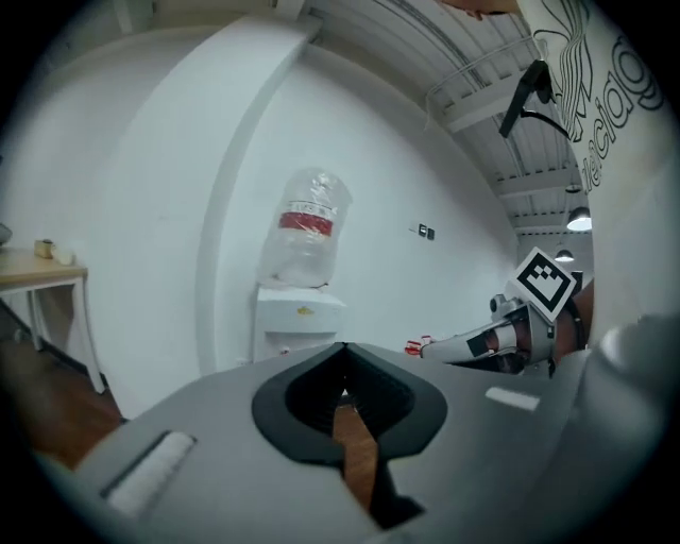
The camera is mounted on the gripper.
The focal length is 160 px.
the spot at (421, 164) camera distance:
44.8 inches
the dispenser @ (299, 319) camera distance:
18.8 inches
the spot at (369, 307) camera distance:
39.0 inches
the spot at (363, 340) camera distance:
39.0 inches
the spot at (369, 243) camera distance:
37.9 inches
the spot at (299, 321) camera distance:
18.9 inches
